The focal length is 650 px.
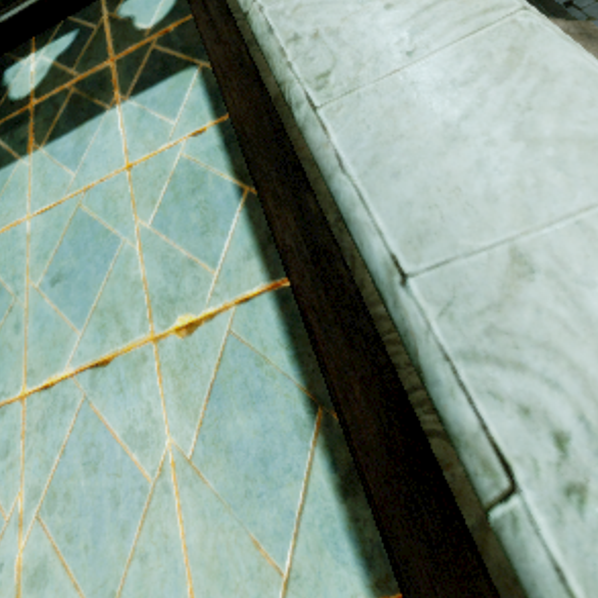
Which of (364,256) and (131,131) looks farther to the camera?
(131,131)

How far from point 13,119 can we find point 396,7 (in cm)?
338

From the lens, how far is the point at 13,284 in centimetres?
296

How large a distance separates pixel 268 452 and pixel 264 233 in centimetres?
84

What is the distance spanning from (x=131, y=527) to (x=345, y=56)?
172 cm

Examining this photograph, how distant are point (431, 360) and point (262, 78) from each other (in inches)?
81.8

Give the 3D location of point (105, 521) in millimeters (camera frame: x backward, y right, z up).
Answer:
(-2237, -646, -709)

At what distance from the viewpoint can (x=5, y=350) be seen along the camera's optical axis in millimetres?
2763

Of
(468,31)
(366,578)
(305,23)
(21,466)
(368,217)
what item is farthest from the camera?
(21,466)

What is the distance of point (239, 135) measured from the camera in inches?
104

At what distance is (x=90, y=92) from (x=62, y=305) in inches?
58.2

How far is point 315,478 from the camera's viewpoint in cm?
210

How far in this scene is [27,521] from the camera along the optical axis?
2.33 m

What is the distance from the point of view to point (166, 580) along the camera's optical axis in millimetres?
2092

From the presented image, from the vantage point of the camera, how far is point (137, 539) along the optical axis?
2174 mm

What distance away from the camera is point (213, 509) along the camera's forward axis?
2.15 metres

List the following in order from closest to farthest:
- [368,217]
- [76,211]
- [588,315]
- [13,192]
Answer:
[588,315] → [368,217] → [76,211] → [13,192]

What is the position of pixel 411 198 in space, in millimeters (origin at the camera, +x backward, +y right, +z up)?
(-855, 135, 131)

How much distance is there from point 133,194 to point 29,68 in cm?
180

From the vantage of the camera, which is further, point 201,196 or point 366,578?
point 201,196

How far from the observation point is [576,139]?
0.82 metres

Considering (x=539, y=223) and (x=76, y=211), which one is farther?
(x=76, y=211)

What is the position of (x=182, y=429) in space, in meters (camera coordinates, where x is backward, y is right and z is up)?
(-2.31, -0.41, -0.42)
